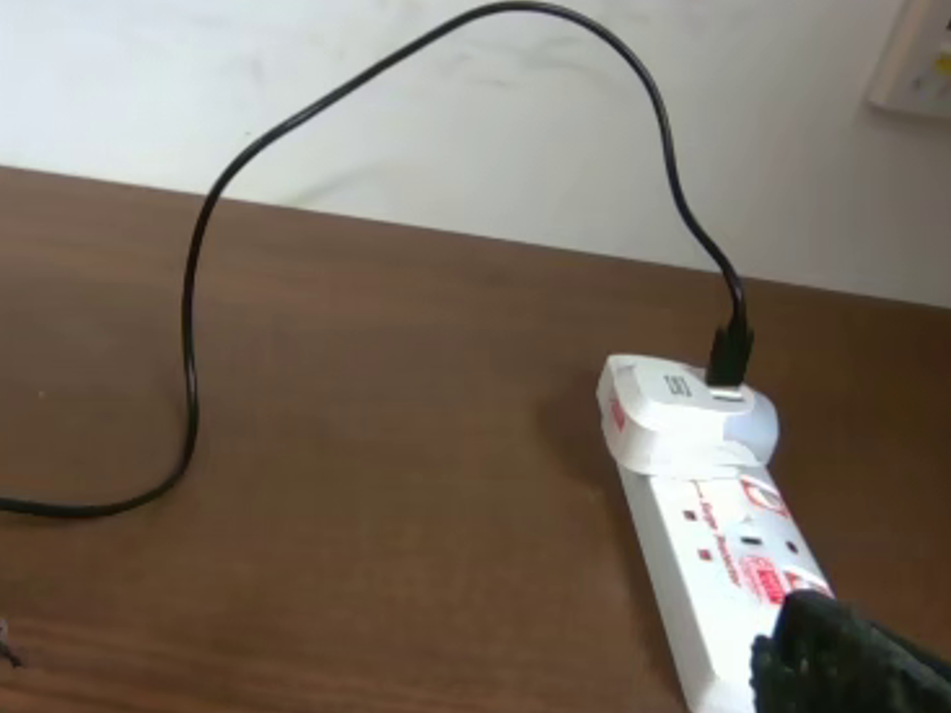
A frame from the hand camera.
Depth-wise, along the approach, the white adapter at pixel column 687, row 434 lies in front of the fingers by 23.4 cm.
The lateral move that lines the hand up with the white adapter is 13.2 cm to the right.
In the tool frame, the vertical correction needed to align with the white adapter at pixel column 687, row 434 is 12.3 cm down.
